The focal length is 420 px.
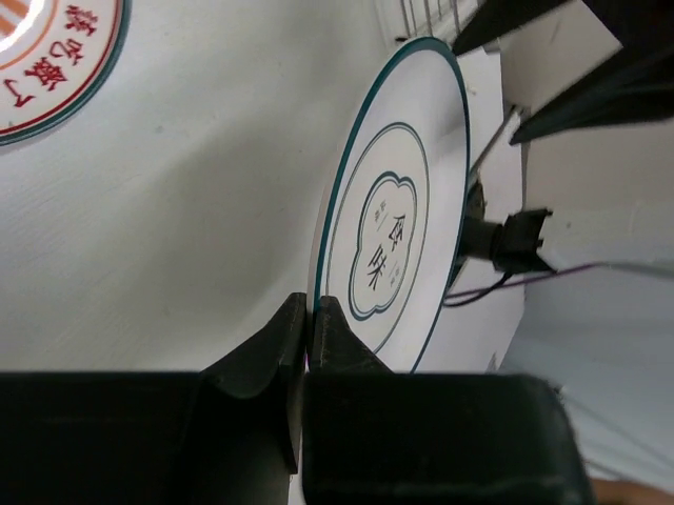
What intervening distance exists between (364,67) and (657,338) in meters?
1.086

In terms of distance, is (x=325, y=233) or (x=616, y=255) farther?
(x=616, y=255)

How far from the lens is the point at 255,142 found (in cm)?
31.5

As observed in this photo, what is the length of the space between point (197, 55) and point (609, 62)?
0.748 ft

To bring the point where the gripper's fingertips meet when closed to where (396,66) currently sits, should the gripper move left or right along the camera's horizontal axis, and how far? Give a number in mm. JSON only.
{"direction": "right", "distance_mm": 32}

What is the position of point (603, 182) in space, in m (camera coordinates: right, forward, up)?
(0.527, 0.785, 0.142)

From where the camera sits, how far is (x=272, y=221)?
0.345 meters

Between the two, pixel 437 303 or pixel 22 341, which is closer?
pixel 22 341

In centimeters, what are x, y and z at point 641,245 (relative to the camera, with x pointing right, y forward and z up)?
(33.9, 44.3, 1.2)

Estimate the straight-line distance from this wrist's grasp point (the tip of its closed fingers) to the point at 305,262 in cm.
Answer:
24.0

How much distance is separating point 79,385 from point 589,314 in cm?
127.4

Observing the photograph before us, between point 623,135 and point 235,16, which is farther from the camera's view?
point 623,135

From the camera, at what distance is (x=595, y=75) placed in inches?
6.69

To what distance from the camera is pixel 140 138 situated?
24.8 cm

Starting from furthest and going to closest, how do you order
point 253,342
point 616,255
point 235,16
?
point 616,255, point 235,16, point 253,342

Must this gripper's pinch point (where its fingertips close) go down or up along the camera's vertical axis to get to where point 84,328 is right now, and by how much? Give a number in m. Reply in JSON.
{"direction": "down", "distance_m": 0.026}

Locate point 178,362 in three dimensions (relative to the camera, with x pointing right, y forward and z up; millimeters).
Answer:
(-110, 301, -77)

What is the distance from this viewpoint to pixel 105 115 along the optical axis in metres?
0.230

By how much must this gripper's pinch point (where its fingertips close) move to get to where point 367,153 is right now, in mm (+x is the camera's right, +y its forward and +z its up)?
(21, 19, 59)

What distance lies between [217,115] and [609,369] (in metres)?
1.413

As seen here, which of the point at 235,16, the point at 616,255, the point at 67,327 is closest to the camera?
the point at 67,327

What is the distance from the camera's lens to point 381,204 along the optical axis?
194 mm

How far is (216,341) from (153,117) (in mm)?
170

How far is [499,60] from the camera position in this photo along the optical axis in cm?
65.8

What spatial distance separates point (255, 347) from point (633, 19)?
9.39 inches

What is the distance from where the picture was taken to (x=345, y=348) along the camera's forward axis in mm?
93

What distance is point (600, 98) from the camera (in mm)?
179
